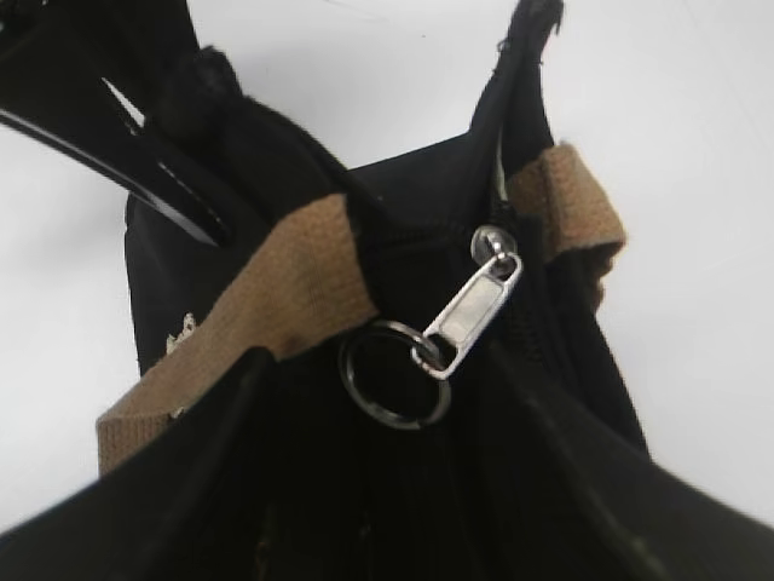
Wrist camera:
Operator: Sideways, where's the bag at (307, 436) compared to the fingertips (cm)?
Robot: left: 1.6 cm
